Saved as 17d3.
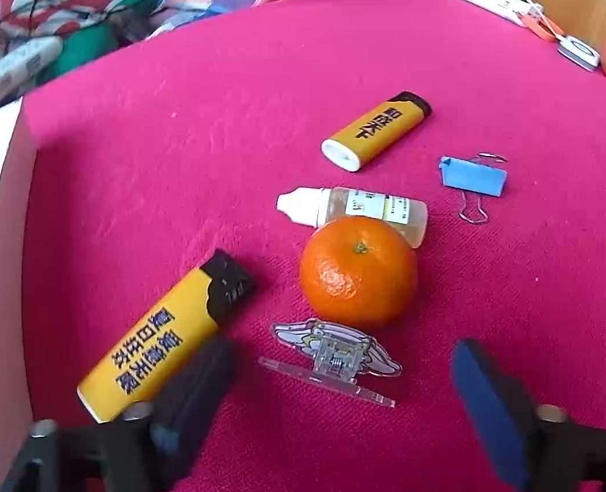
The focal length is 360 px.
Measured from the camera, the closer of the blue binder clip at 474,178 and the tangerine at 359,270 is the tangerine.
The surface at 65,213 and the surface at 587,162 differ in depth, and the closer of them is the surface at 65,213.
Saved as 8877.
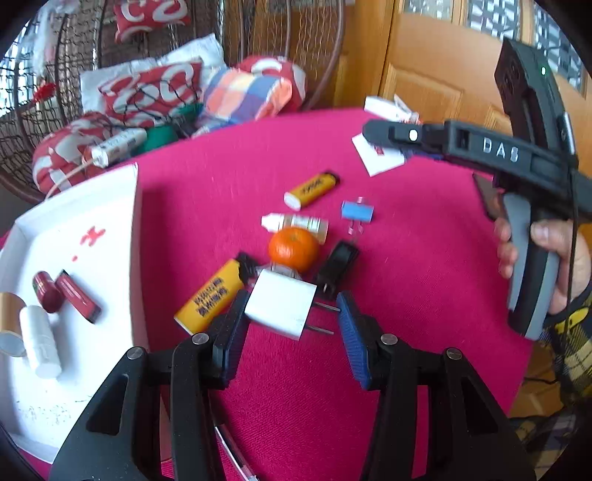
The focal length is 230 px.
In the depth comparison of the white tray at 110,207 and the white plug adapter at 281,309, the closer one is the white plug adapter.
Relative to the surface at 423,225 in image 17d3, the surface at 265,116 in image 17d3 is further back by 64 mm.
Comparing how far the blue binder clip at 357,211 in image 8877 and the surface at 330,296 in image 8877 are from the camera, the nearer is the surface at 330,296 in image 8877.
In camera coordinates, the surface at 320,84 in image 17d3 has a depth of 229 mm.
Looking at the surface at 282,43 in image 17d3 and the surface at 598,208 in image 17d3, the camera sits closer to the surface at 598,208 in image 17d3.
